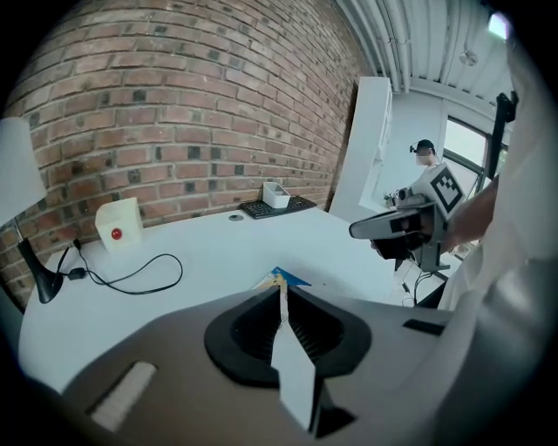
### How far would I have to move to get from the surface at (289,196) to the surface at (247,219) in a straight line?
227 mm.

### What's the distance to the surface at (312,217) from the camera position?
627 mm.

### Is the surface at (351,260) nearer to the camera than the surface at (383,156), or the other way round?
The surface at (351,260).

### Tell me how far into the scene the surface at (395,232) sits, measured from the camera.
150 mm.

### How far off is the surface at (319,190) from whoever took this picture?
1070 mm.

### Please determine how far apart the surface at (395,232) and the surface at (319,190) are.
976 mm.

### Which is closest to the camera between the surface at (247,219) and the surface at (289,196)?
The surface at (247,219).

